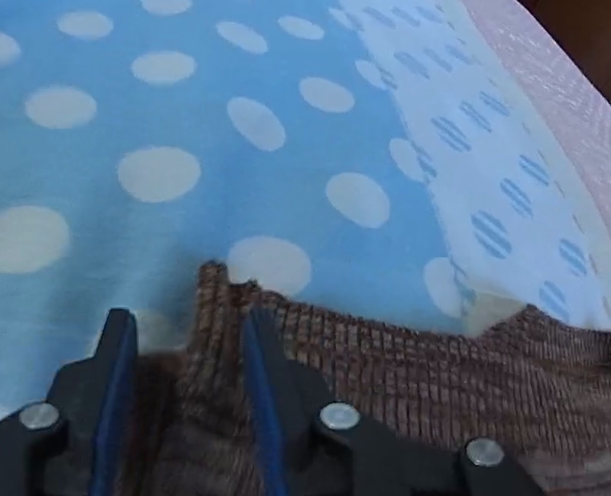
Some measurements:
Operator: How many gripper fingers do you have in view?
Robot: Two of my gripper fingers are in view.
Operator: Find the distance between the brown knit garment at <480, 408> and the camera. [centimetres] No need to be exact.
Robot: 15 cm.
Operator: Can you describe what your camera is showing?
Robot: My gripper's two dark fingers are at a piece of brown ribbed fabric lying on a blue cloth with pale polka dots and a lighter border of striped dots, with pink textured fabric beyond it.
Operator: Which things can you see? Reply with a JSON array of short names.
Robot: ["brown ribbed fabric", "blue polka-dot fabric", "pink textured fabric", "gripper fingers"]
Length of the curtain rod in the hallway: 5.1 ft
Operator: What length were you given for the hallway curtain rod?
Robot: The hallway curtain rod is 5.1 ft long.
